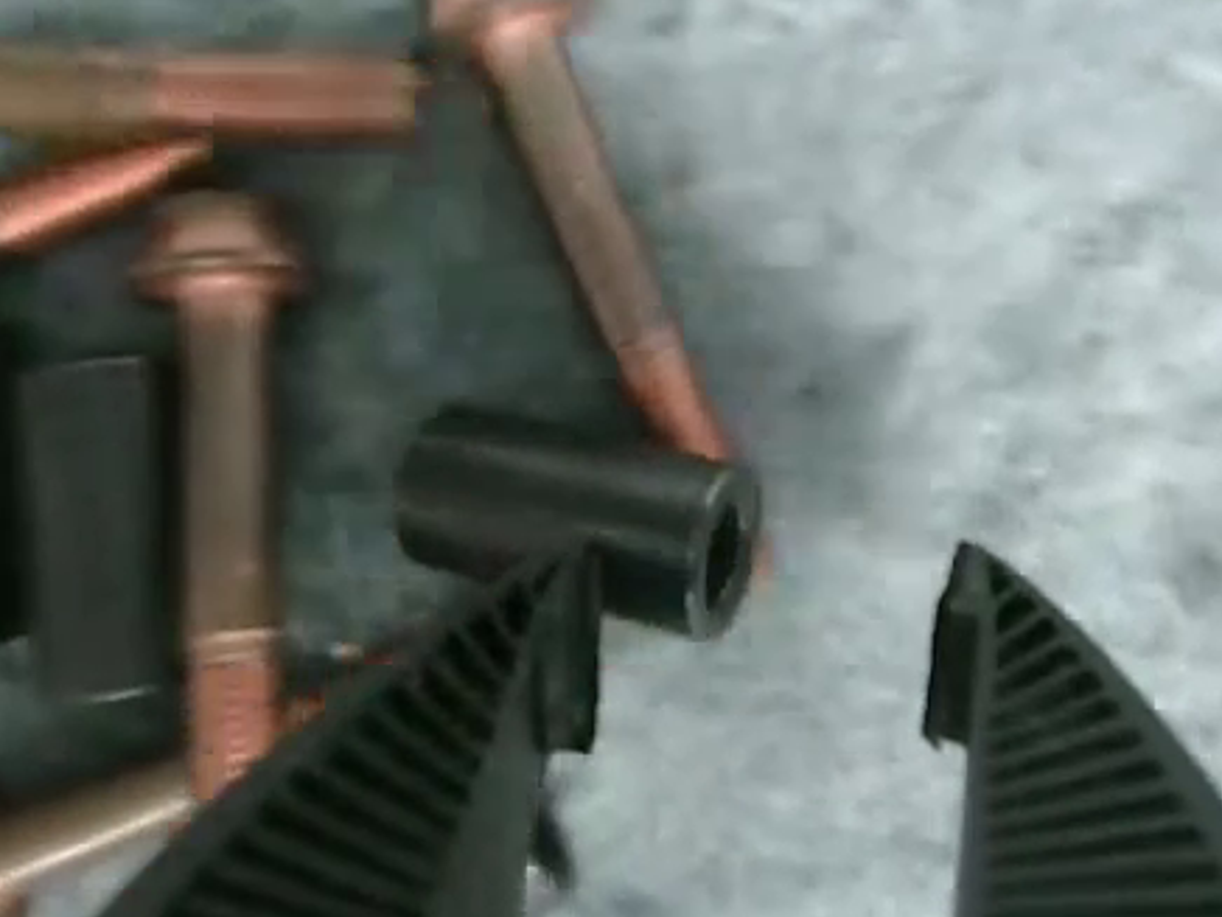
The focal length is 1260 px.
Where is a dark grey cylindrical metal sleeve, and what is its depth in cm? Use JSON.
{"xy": [497, 489], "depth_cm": 12.9}
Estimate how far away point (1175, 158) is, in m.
0.144
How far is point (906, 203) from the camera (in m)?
0.143
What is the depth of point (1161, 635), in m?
0.141
